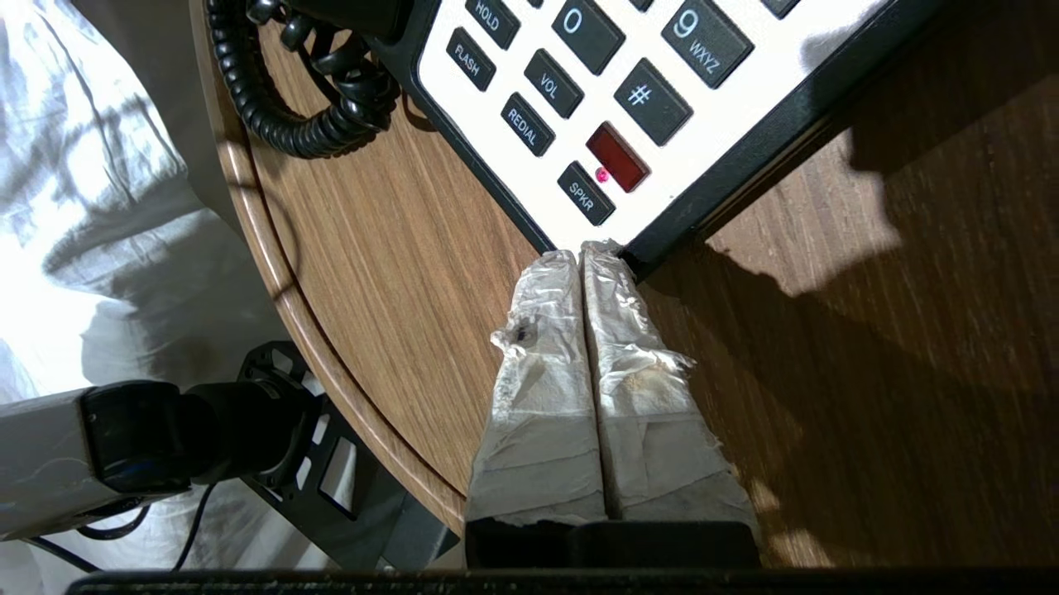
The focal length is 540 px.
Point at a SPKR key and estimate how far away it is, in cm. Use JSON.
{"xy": [587, 192], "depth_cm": 12.8}
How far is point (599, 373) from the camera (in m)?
0.090
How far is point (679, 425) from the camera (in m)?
0.082
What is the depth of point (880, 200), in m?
0.120
